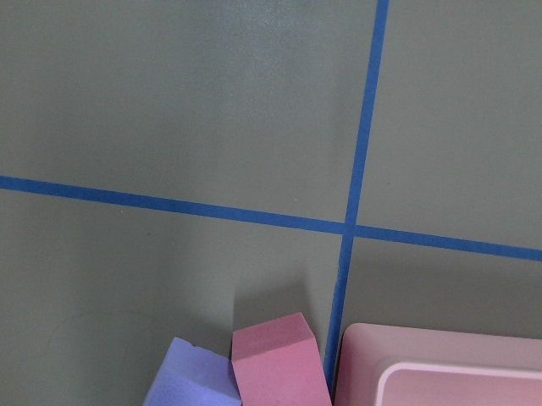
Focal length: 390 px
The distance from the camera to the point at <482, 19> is 0.33 meters.
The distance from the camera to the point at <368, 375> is 0.25 meters.
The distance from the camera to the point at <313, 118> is 0.32 meters.
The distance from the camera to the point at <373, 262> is 0.33 meters.
